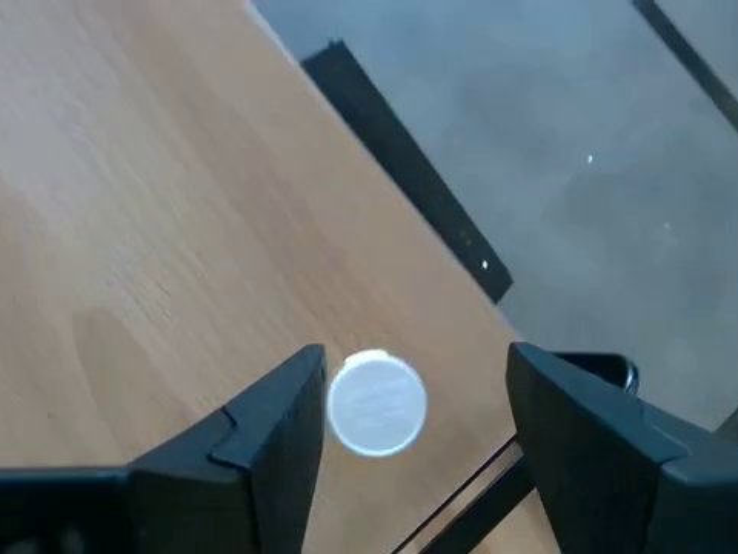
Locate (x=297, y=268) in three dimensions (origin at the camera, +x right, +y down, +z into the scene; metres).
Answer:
(-0.029, -0.003, 0.206)

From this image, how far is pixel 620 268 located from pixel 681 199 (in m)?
0.294

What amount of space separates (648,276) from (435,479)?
133.1 cm

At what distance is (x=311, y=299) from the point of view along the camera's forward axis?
20.4cm

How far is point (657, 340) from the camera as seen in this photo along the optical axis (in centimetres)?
128.6

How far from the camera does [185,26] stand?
0.699ft

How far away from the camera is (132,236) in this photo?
0.643ft

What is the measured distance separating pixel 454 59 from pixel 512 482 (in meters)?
1.333

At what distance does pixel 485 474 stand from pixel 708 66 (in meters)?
1.738

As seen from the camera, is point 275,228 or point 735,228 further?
point 735,228

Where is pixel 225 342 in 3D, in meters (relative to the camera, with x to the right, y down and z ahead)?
(-0.056, 0.026, 0.196)

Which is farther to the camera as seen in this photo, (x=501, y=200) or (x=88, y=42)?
(x=501, y=200)

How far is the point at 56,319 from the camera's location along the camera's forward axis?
18.4 cm

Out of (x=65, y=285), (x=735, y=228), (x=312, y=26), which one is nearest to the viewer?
(x=65, y=285)

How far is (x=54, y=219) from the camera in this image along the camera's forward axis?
7.52 inches

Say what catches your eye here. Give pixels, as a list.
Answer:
- white-capped bottle [378,403]

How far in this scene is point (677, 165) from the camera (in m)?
1.382

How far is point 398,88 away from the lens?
1.272m
